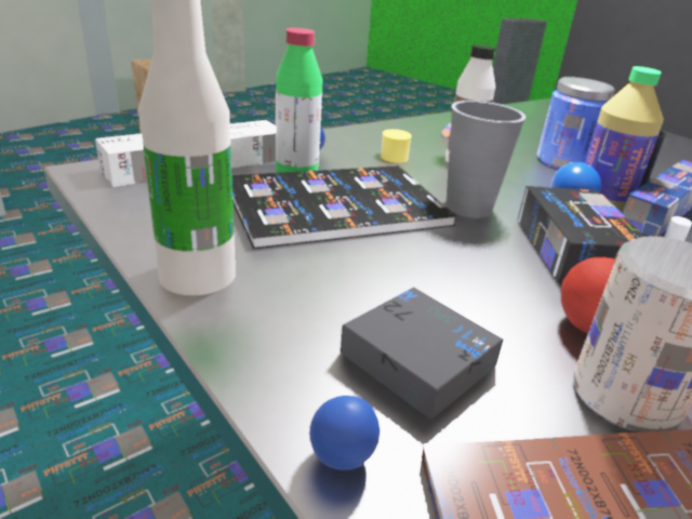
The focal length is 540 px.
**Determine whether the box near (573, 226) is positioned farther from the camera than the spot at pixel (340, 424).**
Yes

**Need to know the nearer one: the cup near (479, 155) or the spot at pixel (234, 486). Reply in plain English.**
The cup near (479, 155).

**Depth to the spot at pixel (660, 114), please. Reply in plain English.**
About 0.594 m from the camera.

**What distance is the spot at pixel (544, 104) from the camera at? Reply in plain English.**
Roughly 1.095 m from the viewpoint.

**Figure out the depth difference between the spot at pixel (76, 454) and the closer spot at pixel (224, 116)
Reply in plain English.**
It's 0.747 m deeper.

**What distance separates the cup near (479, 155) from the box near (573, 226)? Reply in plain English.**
The distance is about 0.122 m.

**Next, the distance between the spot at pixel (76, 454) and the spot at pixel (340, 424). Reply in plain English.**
They're about 1.048 m apart.

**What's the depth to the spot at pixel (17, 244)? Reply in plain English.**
I'd estimate 1.801 m.

